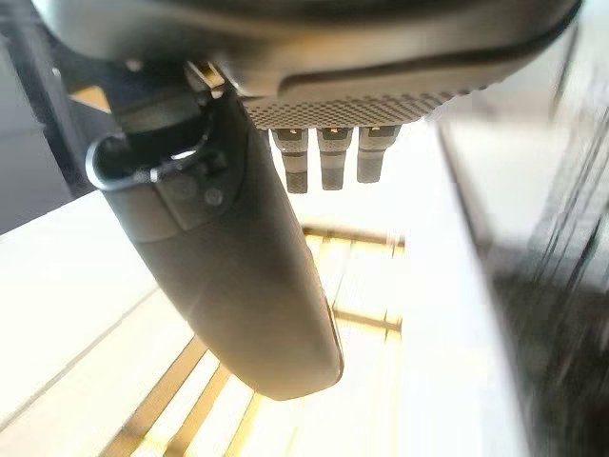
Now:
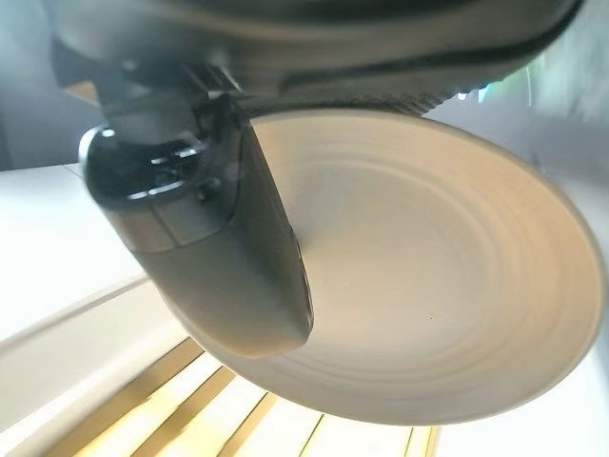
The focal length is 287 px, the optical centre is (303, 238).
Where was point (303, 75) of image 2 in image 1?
on the gripper
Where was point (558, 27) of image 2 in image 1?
on the gripper
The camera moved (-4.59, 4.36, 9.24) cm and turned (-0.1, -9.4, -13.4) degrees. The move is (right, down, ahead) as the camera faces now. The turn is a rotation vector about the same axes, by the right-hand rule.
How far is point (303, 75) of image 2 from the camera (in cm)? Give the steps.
Match in image 1: it moves with the camera, so can't triangulate
Estimated depth: about 5.7 cm
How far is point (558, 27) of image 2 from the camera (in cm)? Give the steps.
Match in image 1: it moves with the camera, so can't triangulate
Estimated depth: about 5.2 cm
